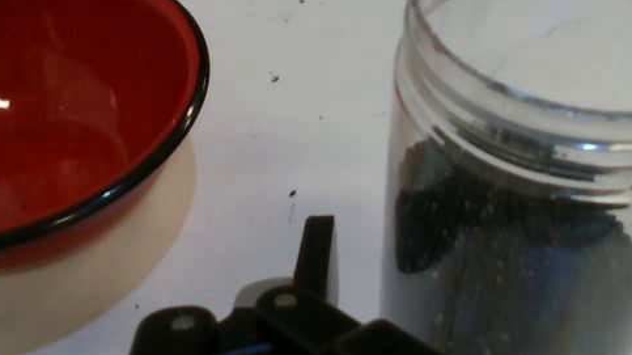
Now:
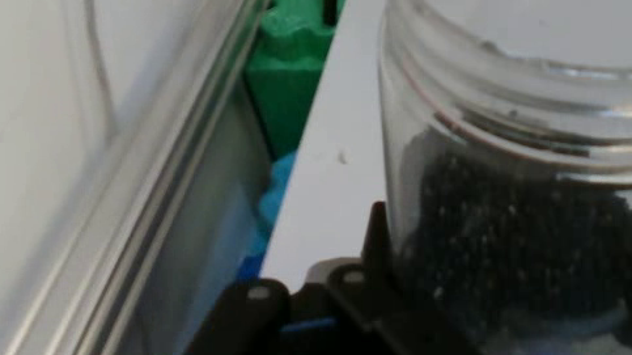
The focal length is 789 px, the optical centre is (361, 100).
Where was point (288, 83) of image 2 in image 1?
out of view
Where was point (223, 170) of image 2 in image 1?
out of view
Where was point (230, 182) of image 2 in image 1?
out of view
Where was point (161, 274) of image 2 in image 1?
out of view
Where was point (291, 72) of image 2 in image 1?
out of view
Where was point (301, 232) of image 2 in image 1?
out of view
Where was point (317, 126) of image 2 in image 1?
out of view
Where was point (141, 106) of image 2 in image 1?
out of view
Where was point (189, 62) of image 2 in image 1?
out of view
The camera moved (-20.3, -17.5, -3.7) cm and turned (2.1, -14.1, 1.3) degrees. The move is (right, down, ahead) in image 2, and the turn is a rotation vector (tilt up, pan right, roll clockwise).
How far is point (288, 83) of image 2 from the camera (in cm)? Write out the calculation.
Same point in image 1: out of view, so can't triangulate
Depth ≈ 90.9 cm
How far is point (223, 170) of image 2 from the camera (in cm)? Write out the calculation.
Same point in image 1: out of view, so can't triangulate
Depth ≈ 100.1 cm
